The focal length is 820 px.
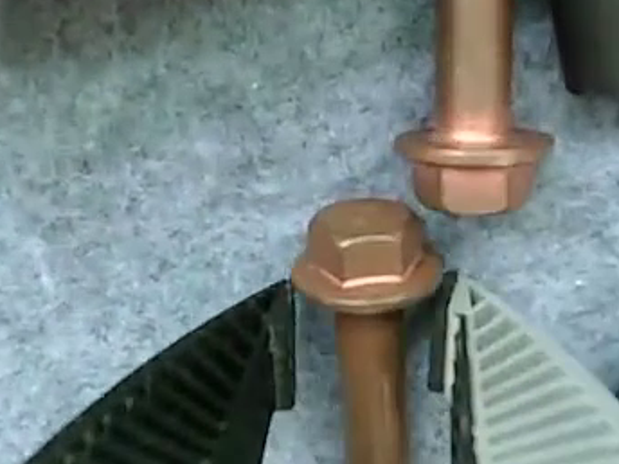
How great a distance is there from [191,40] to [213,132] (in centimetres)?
1.3

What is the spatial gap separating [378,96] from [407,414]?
4.6cm

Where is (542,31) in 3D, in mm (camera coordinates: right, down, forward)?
(30, -26, 103)

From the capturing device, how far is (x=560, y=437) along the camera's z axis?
9.0 cm

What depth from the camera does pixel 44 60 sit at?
0.354 feet

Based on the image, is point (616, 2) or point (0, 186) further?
point (0, 186)

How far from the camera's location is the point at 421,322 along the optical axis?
0.393ft

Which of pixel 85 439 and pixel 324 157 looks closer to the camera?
pixel 85 439

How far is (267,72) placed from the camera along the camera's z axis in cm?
10.7

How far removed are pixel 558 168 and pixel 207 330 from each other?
0.052m

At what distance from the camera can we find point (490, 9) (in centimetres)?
9.2

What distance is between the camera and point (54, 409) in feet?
0.421

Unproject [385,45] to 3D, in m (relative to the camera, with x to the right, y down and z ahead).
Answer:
(0.010, -0.024, 0.105)

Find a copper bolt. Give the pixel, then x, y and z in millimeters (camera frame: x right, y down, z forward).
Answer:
(371, 369), at (8, 18, 111)

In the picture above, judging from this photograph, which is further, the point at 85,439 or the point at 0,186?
the point at 0,186

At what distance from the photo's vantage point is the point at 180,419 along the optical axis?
95 mm

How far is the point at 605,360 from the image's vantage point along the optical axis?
12.1cm
